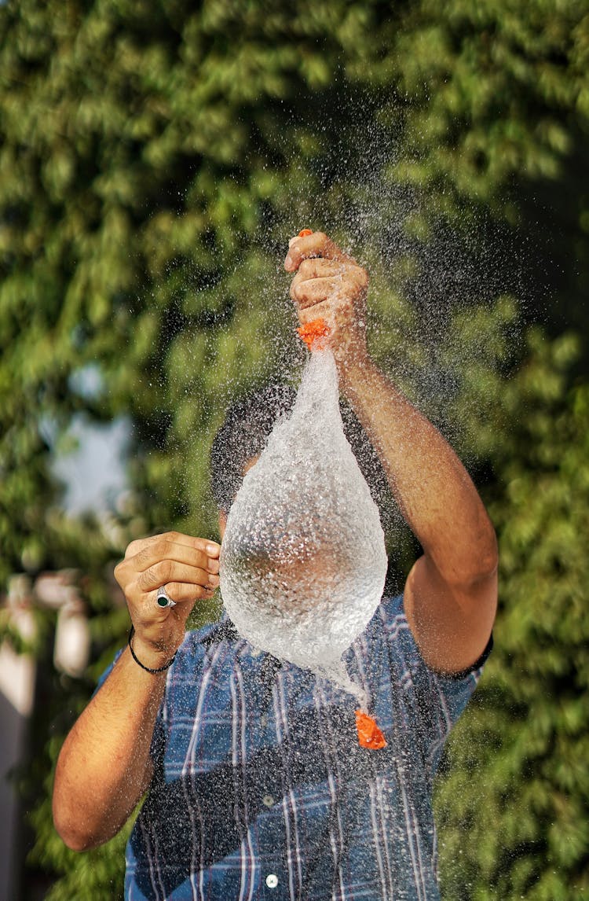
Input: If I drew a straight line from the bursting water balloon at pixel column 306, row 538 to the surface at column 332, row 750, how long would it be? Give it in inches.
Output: Looks like 10.5 in.
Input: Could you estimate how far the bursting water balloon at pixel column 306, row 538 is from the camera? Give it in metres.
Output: Close to 1.080 m.
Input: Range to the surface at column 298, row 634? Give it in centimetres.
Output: Its depth is about 109.9 cm.
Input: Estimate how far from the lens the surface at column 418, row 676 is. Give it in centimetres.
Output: 126.1 cm from the camera.
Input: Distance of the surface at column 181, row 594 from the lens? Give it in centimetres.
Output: It's 112.8 cm away.
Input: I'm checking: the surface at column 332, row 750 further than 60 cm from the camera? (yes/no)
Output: yes
